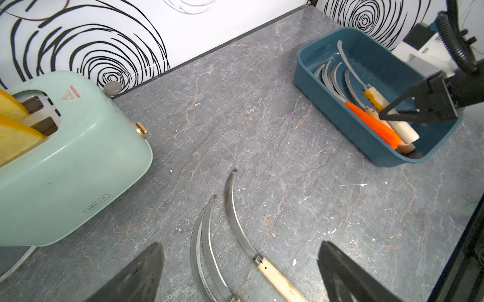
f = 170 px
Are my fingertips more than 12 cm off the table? yes
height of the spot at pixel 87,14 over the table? Its height is 13.7 cm.
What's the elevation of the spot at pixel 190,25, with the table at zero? It's 5.9 cm up.
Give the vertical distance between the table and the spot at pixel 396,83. It's 3.2 cm up.
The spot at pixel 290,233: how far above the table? It's 0.0 cm up.
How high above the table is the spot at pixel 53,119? Its height is 15.8 cm.
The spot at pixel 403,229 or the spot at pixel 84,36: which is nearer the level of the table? The spot at pixel 403,229 is lower.
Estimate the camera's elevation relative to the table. The camera is at 34.8 cm.
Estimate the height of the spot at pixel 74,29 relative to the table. It's 12.2 cm up.
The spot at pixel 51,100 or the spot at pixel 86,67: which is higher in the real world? It's the spot at pixel 51,100.
